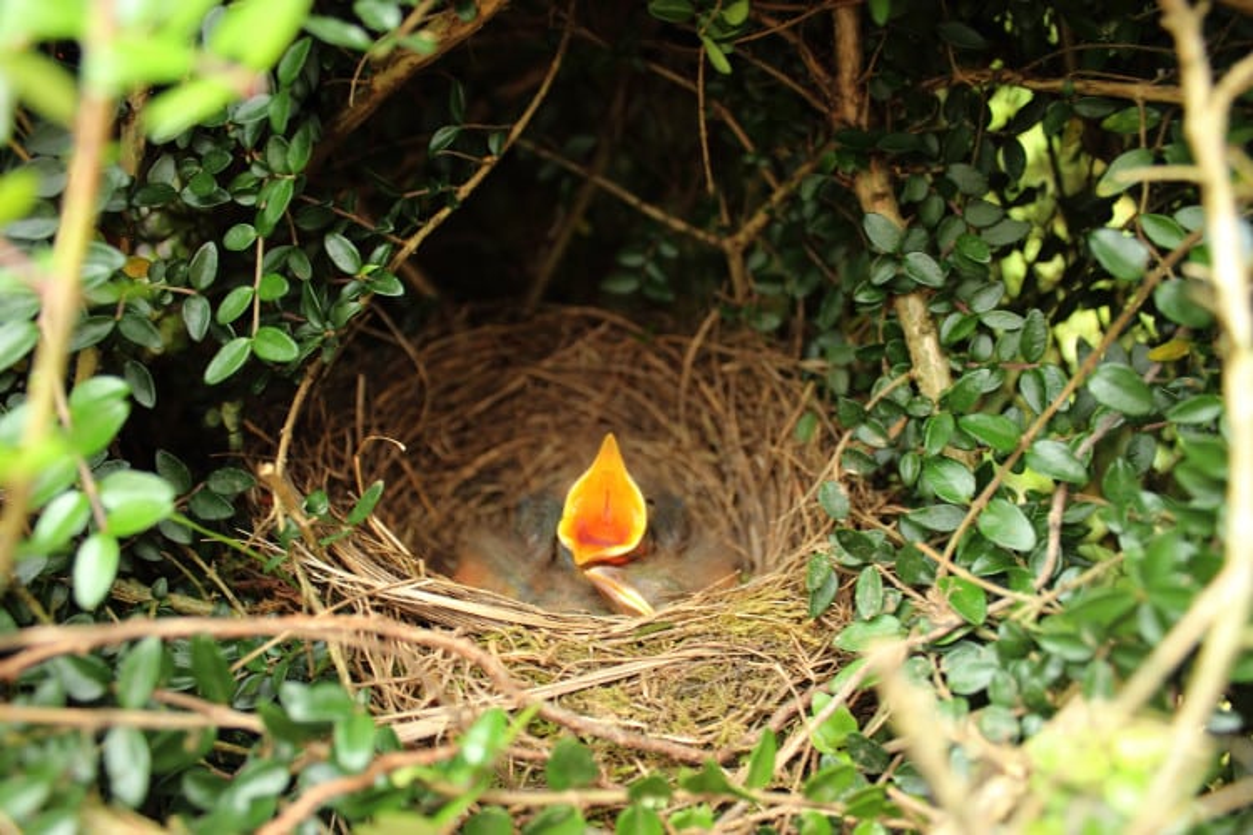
Which one is farther, camera-wise: the glossy green leaf located at (127, 764) or the green leaf located at (186, 106)?
Answer: The glossy green leaf.
width check, the glossy green leaf located at (127, 764) vs 0.02 m: is it wider
(Y/N)
Answer: N.
what is distance of the twig located at (1071, 384) to the camera
Give it in m.
Answer: 0.33 m.
